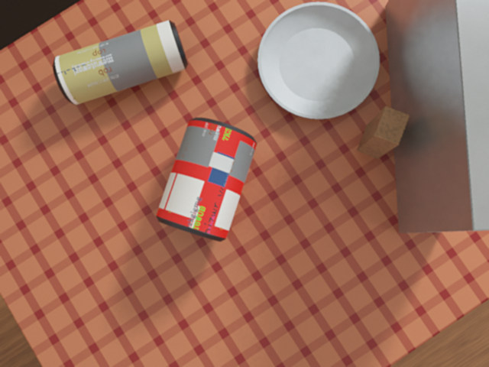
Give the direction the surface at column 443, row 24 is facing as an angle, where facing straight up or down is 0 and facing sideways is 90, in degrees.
90°
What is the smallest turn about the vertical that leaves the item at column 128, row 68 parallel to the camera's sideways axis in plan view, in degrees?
18°
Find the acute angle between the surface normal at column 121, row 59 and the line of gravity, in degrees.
16°
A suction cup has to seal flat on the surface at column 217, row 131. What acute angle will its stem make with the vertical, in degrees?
1°
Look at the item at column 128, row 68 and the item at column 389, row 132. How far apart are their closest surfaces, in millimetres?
204 mm
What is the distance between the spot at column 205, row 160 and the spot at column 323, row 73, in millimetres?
179 mm
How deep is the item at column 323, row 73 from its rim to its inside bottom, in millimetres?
14 mm
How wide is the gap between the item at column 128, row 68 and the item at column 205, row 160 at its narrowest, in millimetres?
61 mm
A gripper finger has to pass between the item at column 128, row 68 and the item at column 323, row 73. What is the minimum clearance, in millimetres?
76 mm
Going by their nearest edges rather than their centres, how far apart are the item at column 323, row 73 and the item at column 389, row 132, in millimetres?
22 mm
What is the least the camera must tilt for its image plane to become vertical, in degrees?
83°
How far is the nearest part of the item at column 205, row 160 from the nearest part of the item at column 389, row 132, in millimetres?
109 mm
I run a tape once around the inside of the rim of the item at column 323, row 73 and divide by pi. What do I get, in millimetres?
125 mm
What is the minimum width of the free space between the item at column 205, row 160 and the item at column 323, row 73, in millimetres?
51 mm
